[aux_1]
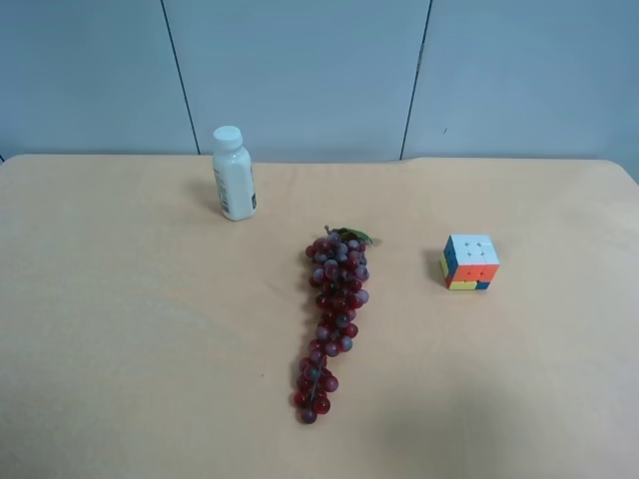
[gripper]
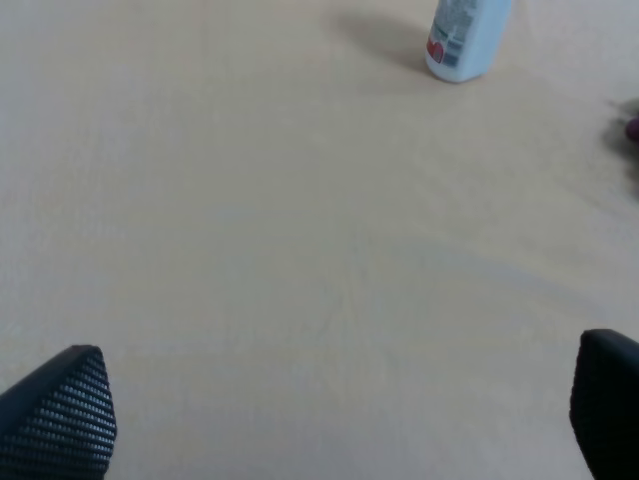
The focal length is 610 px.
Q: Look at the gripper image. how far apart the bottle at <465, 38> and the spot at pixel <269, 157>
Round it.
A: 0.19 meters
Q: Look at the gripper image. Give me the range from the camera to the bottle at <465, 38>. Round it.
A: 0.49 meters
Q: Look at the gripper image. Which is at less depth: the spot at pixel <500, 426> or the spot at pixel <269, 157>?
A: The spot at pixel <500, 426>
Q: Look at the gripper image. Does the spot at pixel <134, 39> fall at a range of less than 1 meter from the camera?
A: Yes
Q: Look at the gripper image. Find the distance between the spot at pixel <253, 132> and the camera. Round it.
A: 0.48 meters
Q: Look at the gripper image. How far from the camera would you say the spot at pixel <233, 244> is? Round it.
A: 0.42 meters
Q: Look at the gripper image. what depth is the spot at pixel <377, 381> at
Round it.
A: 0.38 meters
